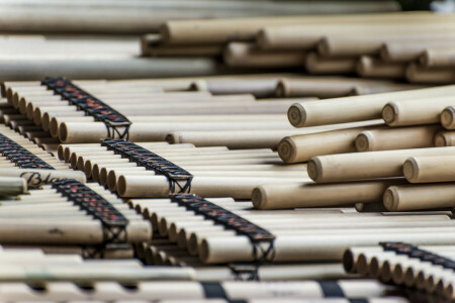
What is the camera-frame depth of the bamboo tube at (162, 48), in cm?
868.2
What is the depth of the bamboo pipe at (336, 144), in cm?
643.8
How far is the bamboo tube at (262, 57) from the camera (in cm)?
866.0
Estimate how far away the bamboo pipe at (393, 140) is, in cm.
644.5
